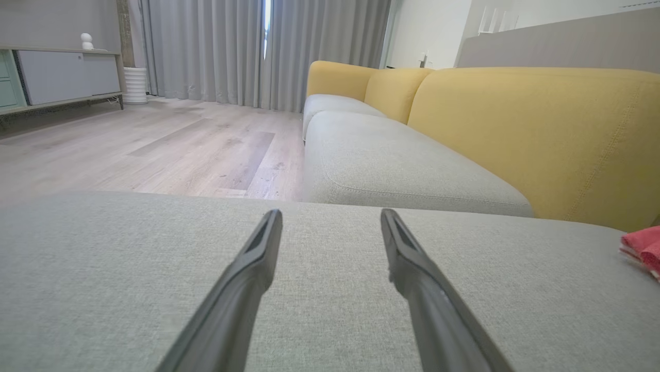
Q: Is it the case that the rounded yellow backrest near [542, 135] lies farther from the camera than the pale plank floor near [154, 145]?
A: No.
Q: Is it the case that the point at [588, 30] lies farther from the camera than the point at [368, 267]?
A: Yes.
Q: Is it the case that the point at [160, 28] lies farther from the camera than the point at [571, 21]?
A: Yes.
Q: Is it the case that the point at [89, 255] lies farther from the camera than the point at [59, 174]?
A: No.
